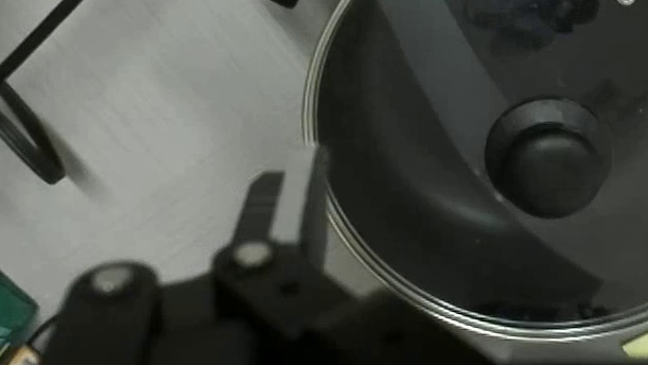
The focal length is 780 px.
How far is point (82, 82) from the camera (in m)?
0.551
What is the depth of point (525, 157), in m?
0.357
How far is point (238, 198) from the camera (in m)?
0.566
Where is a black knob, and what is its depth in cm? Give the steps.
Pixel: (545, 140)
Edges: (487, 158), (609, 158)
Size in the image = 609 - 487 = 122 px
Physical size ≈ 5.6 cm
Depth = focal length · physical size / size in the image = 780 · 5.6 / 122 = 35.8 cm
